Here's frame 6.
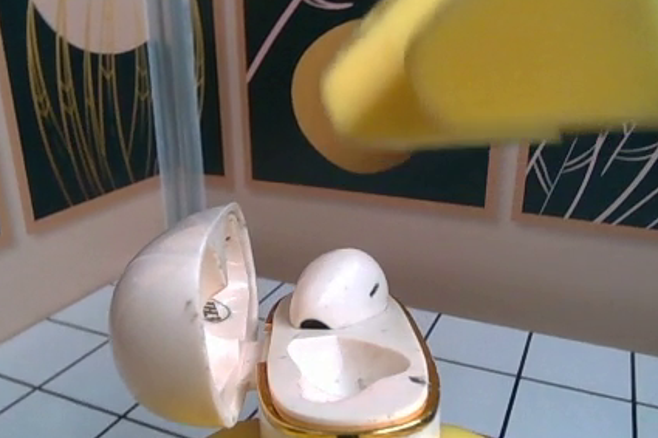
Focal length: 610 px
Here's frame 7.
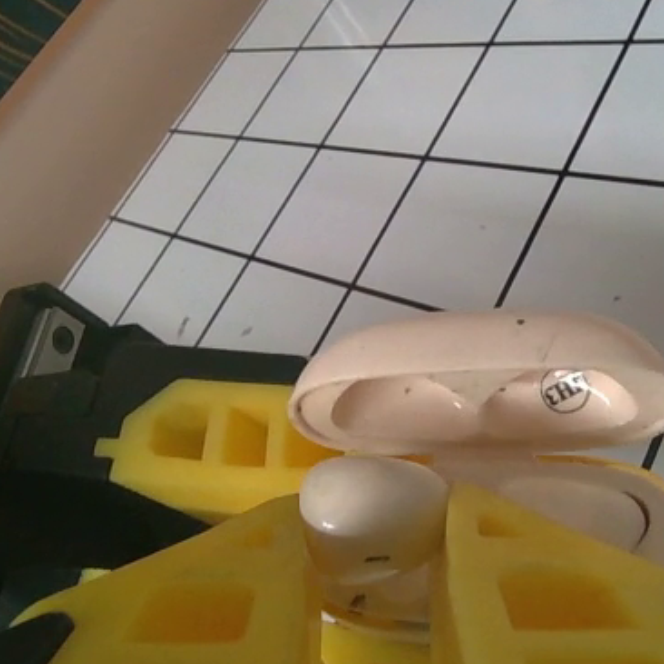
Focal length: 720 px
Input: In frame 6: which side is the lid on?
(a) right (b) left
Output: (b)
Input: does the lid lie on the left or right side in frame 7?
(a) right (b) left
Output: (a)
